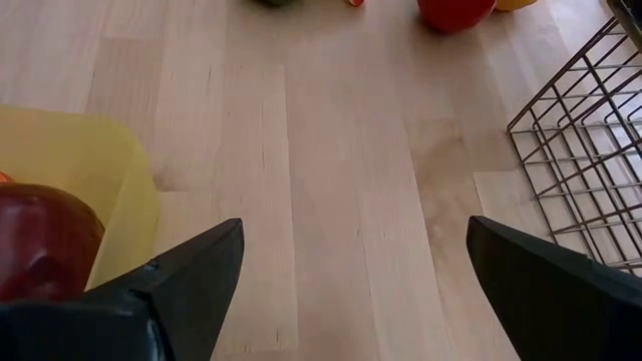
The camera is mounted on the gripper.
Of the point at <211, 44> and the point at <381, 311>, which one is farther from the camera?
Answer:
point at <211, 44>
Which one is more in the foreground, the point at <178, 152> or the point at <24, 282>?
Answer:
point at <24, 282>
I need to know which of the point at <524, 61> and the point at <340, 90> is farther from the camera.
Answer:
point at <524, 61>
How far does the point at <194, 107> lie from the point of view of this shot? Use millimeters.
Answer:
249
Taking depth into account, what's the distance between the point at <194, 107> and the point at <340, 90>? Use millimeters.
Answer:
117
